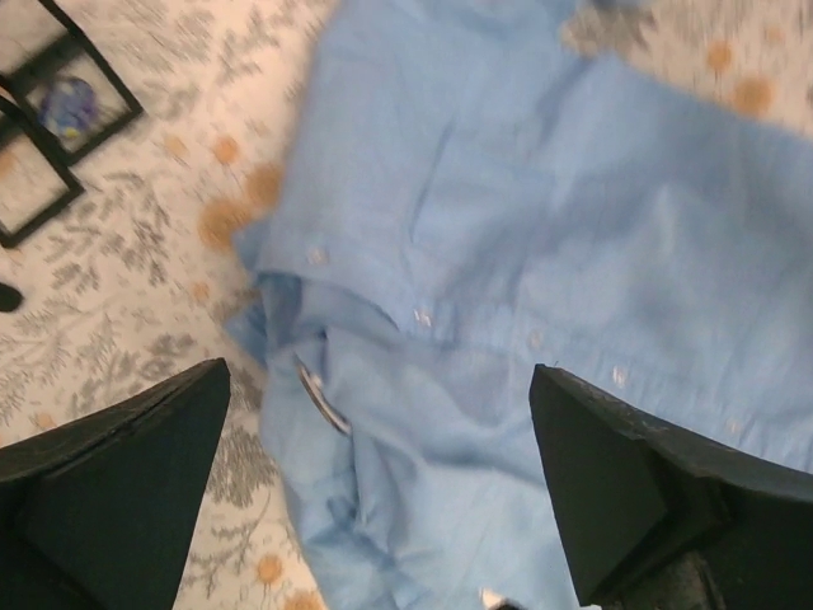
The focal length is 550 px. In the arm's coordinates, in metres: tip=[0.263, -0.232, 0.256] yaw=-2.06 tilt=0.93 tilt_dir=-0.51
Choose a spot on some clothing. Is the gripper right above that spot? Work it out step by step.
Clothing: at (537, 212)
Spot straight below the gripper: (371, 362)
Error right in the picture ≈ 0.121 m
Error up in the picture ≈ 0.105 m
Picture right, in the arm's axes = (cos(yaw), sin(yaw)) = (cos(-2.06), sin(-2.06)) = (-0.470, -0.883)
Picture up, in the arm's axes = (-sin(yaw), cos(yaw)) = (0.883, -0.470)
Move = error right · picture right + error up · picture up = 0.121 · (-0.470, -0.883) + 0.105 · (0.883, -0.470) = (0.036, -0.156) m
New position = tip + move = (0.263, -0.232) + (0.036, -0.156) = (0.299, -0.388) m
Length of the move = √(0.036² + (-0.156)²) = 0.160 m
Lined up (within 0.02 m)? 0.160 ≥ 0.02, so no
